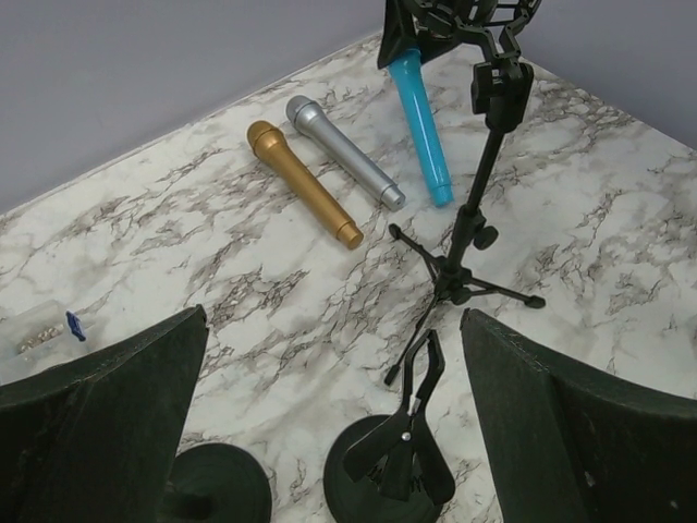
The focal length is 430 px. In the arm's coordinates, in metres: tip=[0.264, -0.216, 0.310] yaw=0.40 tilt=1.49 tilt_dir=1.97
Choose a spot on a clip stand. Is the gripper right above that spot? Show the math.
Clip stand: pixel (386, 467)
Going straight down, the gripper lands at: (349, 471)
Gap right in the picture ~ 0.021 m
Gap up in the picture ~ -0.034 m
Picture right, in the arm's axes = (cos(yaw), sin(yaw)) = (cos(0.40), sin(0.40)) = (0.921, 0.389)
Picture up, in the arm's axes = (-sin(yaw), cos(yaw)) = (-0.389, 0.921)
Move = gap right * picture right + gap up * picture up = 0.021 * (0.921, 0.389) + (-0.034) * (-0.389, 0.921) = (0.033, -0.023) m
New position = tip + move = (0.264, -0.216) + (0.033, -0.023) = (0.297, -0.239) m
Distance to move = sqrt(0.033**2 + (-0.023)**2) = 0.040 m
Lined up (within 0.02 m)? 0.040 >= 0.02, so no
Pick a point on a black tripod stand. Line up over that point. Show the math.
Black tripod stand: pixel (502, 84)
Going straight down, the gripper lands at: (349, 471)
Gap right in the picture ~ 0.095 m
Gap up in the picture ~ 0.156 m
Picture right, in the arm's axes = (cos(yaw), sin(yaw)) = (cos(0.40), sin(0.40)) = (0.921, 0.389)
Picture up, in the arm's axes = (-sin(yaw), cos(yaw)) = (-0.389, 0.921)
Move = gap right * picture right + gap up * picture up = 0.095 * (0.921, 0.389) + 0.156 * (-0.389, 0.921) = (0.027, 0.181) m
New position = tip + move = (0.264, -0.216) + (0.027, 0.181) = (0.291, -0.035) m
Distance to move = sqrt(0.027**2 + 0.181**2) = 0.183 m
Lined up before moving (within 0.02 m)? 0.183 >= 0.02, so no
